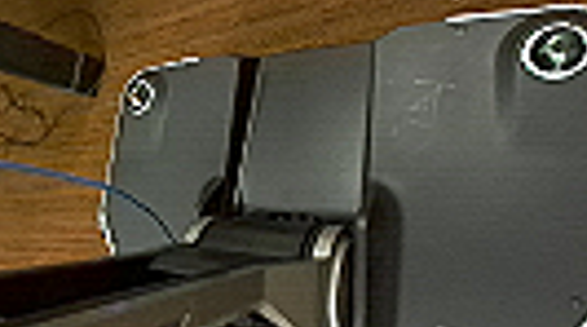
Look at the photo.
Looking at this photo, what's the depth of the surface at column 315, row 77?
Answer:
22.3 inches
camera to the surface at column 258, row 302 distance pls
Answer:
11.5 inches
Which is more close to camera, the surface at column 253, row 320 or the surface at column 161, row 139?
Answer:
The surface at column 253, row 320
